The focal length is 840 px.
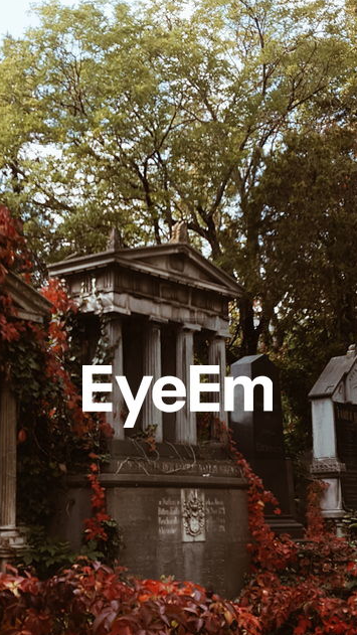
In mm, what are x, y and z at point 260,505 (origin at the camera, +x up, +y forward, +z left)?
(-2913, 12895, -1276)

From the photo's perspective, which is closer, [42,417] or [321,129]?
[42,417]

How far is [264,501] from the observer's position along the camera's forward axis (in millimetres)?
13228

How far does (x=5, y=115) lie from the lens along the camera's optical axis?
73.1 ft

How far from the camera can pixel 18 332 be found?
30.9ft

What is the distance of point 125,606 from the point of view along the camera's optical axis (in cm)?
388

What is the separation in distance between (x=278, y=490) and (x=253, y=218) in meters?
9.89

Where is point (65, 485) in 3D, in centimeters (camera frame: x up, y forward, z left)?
(-217, 1069, 146)

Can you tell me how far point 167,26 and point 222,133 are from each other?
11.7 ft

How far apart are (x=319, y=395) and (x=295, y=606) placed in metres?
10.3

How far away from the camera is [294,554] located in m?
11.3

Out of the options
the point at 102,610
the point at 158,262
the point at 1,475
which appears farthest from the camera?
the point at 158,262

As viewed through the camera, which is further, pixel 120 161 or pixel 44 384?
pixel 120 161

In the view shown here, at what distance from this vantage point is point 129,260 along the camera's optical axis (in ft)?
42.5

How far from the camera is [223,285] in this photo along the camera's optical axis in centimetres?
1474

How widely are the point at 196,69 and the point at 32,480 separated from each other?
49.6ft

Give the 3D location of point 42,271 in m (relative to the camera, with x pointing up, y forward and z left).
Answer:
(0.73, 13.39, 2.16)

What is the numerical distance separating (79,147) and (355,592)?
17.6 m

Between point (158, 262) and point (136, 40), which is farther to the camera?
point (136, 40)

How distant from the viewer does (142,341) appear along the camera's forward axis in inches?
551

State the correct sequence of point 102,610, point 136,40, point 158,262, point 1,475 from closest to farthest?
point 102,610, point 1,475, point 158,262, point 136,40

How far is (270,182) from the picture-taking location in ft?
72.2

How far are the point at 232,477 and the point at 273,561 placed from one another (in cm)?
147
